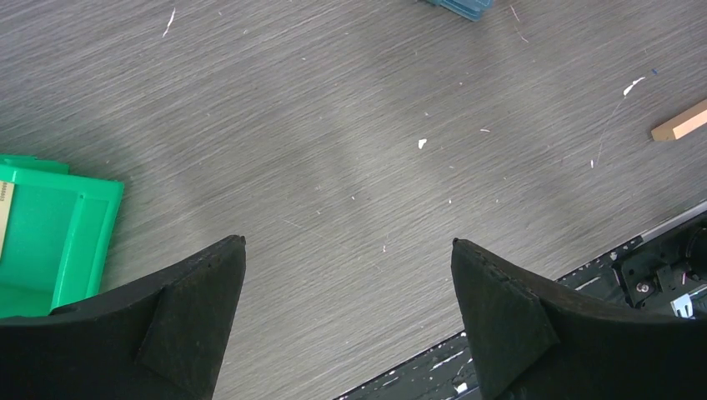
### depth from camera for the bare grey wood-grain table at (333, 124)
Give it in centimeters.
32.6

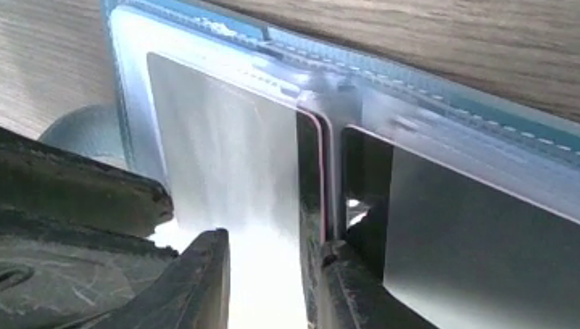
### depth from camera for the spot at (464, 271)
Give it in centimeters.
13.8

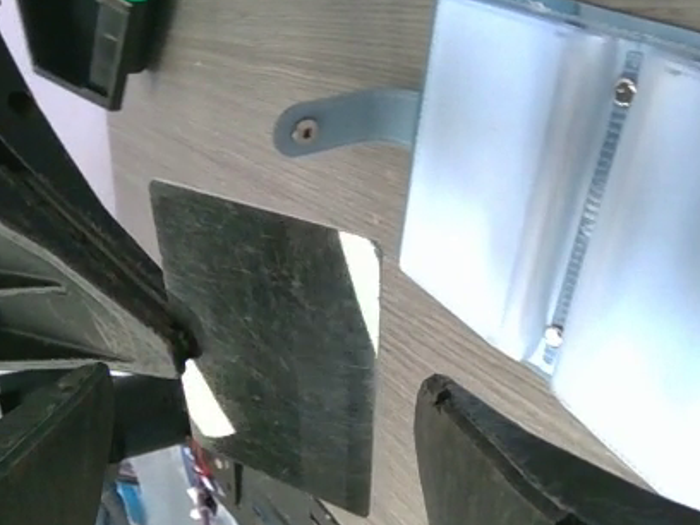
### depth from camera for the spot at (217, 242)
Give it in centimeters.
15.3

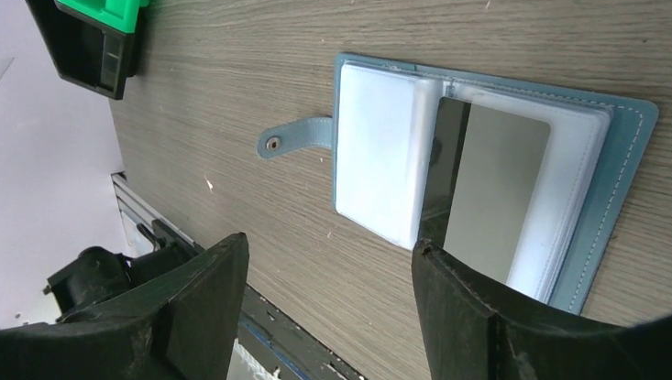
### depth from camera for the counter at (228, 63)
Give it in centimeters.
33.0

